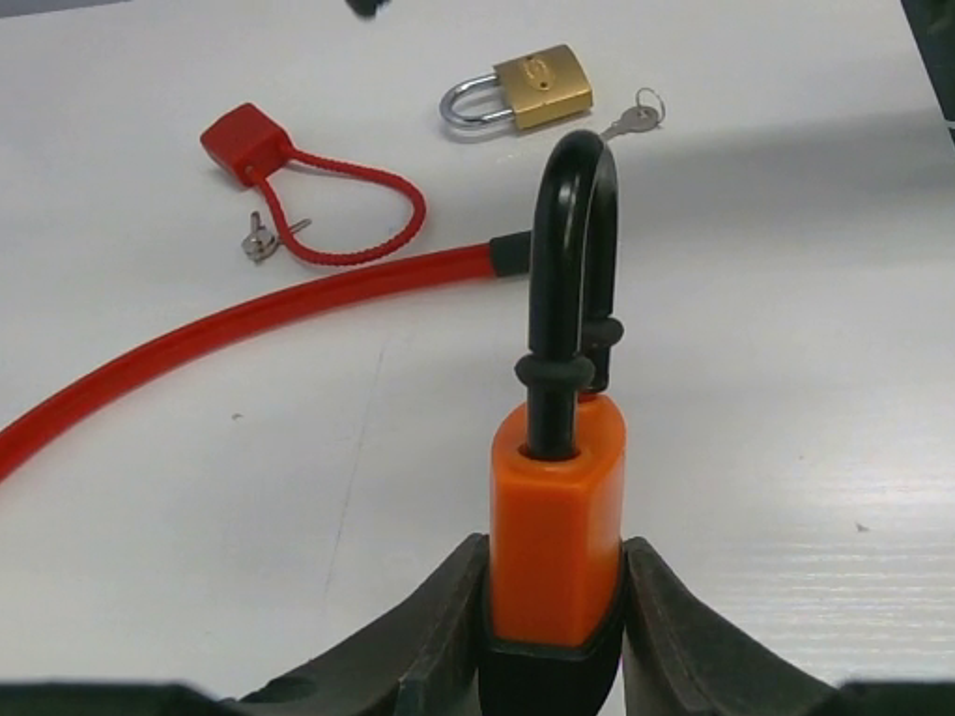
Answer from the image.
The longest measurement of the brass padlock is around 71mm.
